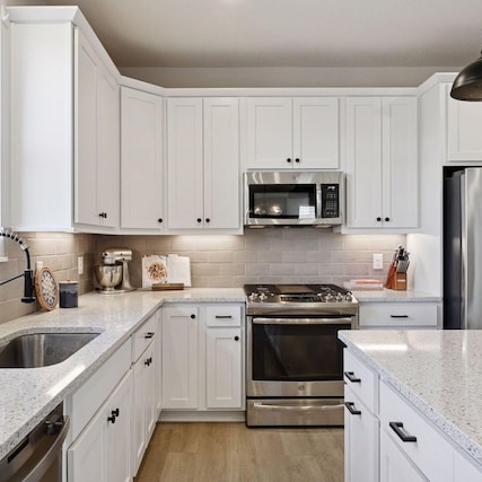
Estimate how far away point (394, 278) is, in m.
3.375
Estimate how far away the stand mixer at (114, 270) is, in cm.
325.4
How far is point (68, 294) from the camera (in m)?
2.479
